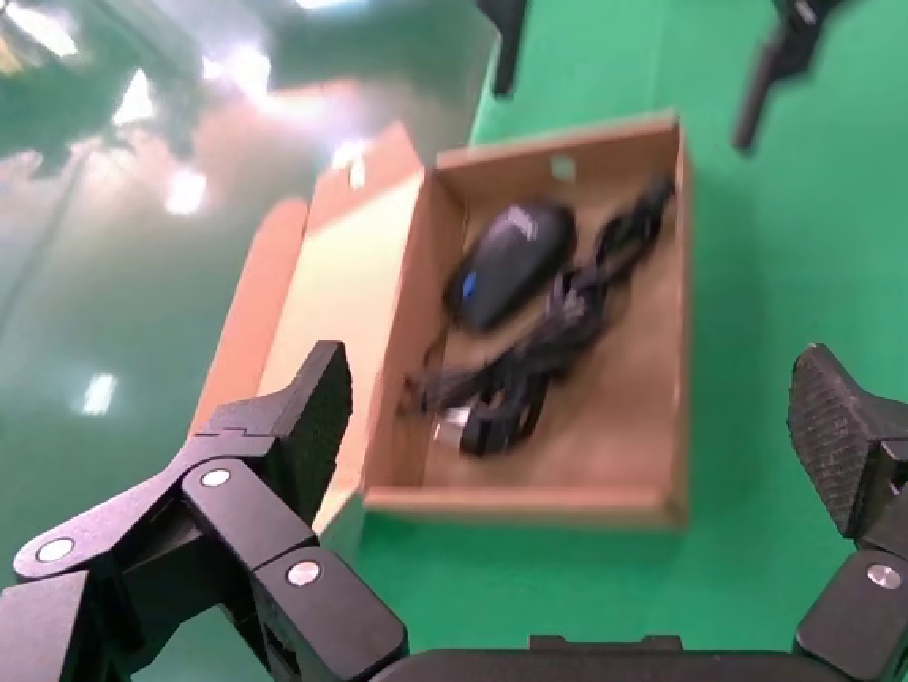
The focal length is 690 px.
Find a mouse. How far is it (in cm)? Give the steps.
Position in the image: (510, 258)
Edges: (452, 318), (564, 206)
Apparent size = sqrt((564 - 452)^2 + (318 - 206)^2) = 158 px
Real size ≈ 10.5 cm
Depth = focal length * real size / apparent size = 690 * 10.5 / 158 = 45.9 cm
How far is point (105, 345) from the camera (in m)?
0.640
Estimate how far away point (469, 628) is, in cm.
38.5
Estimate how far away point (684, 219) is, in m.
0.396
